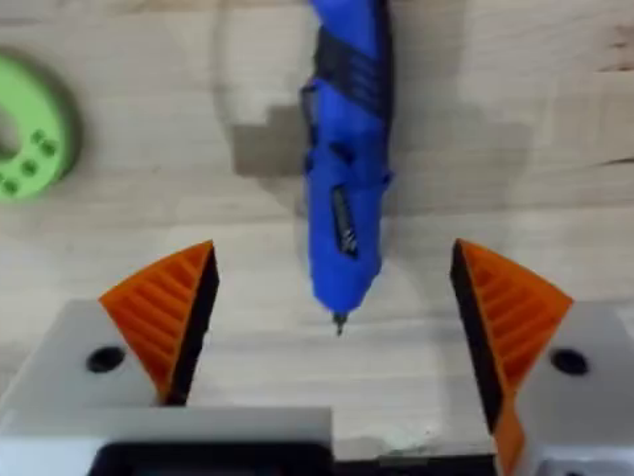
If I'm looking through this camera, how far away is the screwdriver @ (342, 158)?
=> Around 27.9 cm.
If I'm looking through this camera, how far away is the point at (110, 283)?
=> Around 36.4 cm.
If I'm looking through this camera, how far away is the point at (289, 249)?
=> Around 35.0 cm.
If I'm looking through this camera, how far away is the point at (424, 352)?
=> Around 39.2 cm.
If I'm looking through this camera, how far away is the point at (45, 222)?
=> Around 34.1 cm.
